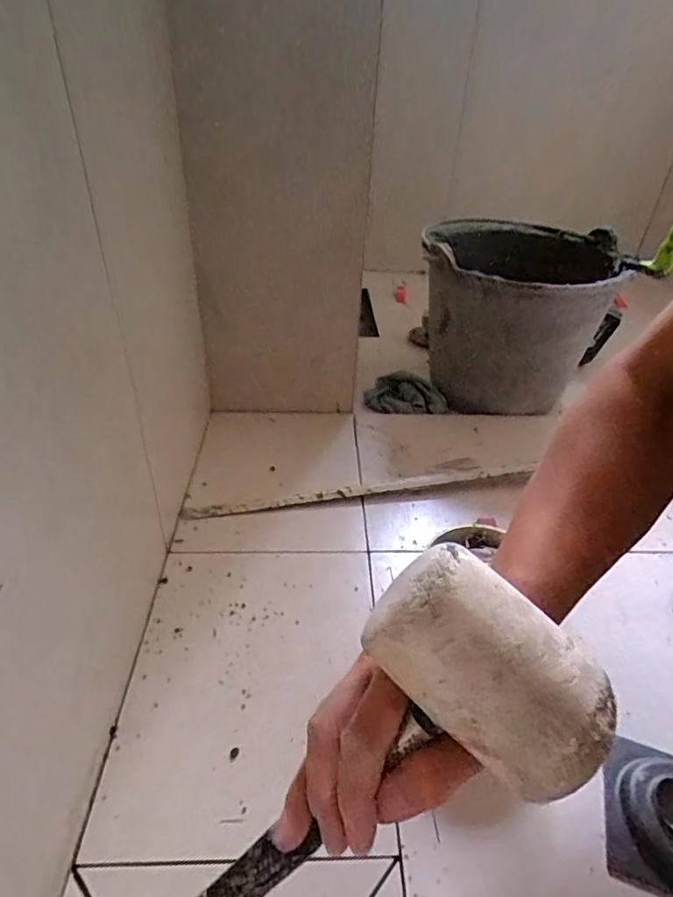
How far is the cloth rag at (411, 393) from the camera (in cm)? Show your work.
Endpoints: (362, 402), (447, 402)
Actual size ≈ 14.1 cm
Size in pixels = 447 - 362 = 85 px
Focal length ≈ 520 px
Distance = focal length · actual size / size in pixels = 520 · 14.1 / 85 = 86.3 cm
